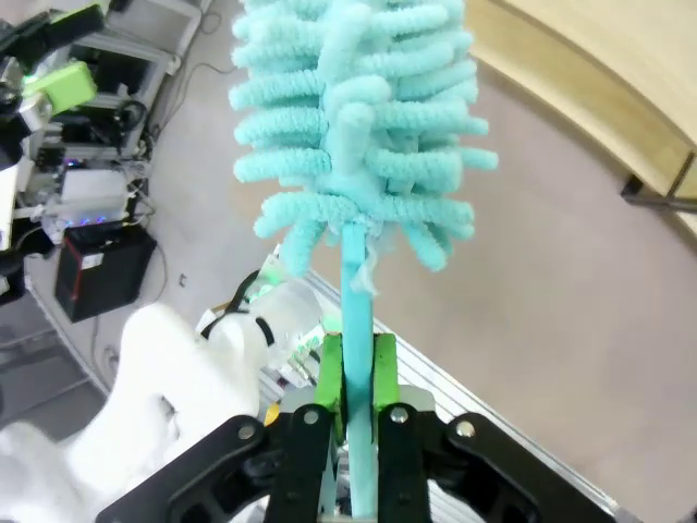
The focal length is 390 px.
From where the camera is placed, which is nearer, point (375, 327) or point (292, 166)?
point (292, 166)

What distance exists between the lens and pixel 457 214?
4.00 inches

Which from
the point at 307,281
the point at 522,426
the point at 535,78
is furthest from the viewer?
the point at 307,281

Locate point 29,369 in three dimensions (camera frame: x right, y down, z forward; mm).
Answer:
(-2556, 809, 2352)

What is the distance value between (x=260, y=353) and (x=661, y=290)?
668mm

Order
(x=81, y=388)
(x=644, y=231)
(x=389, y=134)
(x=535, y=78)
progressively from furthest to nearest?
(x=81, y=388), (x=644, y=231), (x=535, y=78), (x=389, y=134)

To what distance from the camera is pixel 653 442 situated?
0.497 meters

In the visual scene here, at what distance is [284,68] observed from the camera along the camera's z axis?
99 millimetres

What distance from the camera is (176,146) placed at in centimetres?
189.1

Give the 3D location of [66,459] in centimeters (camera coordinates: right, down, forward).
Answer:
(-42.1, 28.5, 43.3)

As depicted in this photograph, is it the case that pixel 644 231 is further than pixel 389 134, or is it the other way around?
pixel 644 231

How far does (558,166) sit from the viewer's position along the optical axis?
19.67 inches

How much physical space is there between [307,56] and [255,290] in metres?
0.808

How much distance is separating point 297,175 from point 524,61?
0.374m

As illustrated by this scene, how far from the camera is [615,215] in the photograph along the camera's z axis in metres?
0.478

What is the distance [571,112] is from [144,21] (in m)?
2.448

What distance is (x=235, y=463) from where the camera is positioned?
0.089 m

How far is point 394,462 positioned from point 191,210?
6.702 ft

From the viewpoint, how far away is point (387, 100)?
91 mm

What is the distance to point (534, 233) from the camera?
1.750 ft

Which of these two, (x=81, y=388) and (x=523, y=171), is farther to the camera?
(x=81, y=388)

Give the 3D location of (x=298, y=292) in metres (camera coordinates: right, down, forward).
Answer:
(-0.104, 0.050, 0.835)

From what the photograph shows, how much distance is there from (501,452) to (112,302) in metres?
2.403
